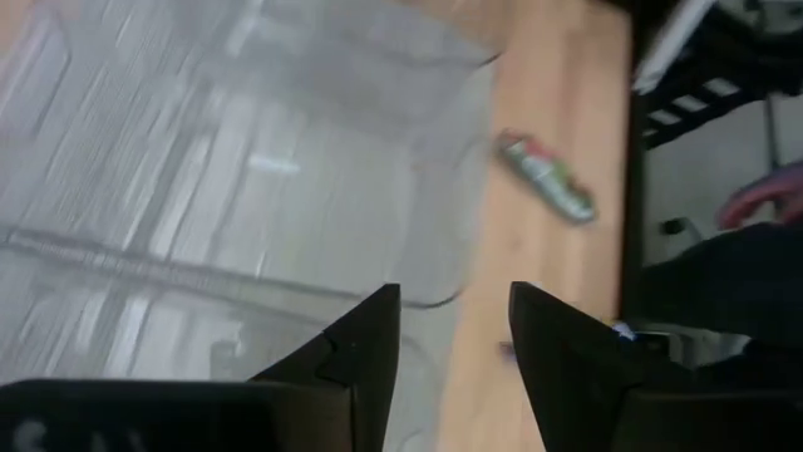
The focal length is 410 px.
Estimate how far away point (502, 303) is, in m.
0.377
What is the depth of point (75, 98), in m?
0.302
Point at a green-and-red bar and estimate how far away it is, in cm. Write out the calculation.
Position in the image: (545, 178)
Endpoints: (502, 132), (593, 219)
Size in pixels = √((593 − 502)² + (219 − 132)²) = 126 px
Real size ≈ 12.8 cm
Depth = focal length × real size ÷ size in pixels = 410 × 12.8 ÷ 126 = 41.7 cm
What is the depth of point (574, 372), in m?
0.070
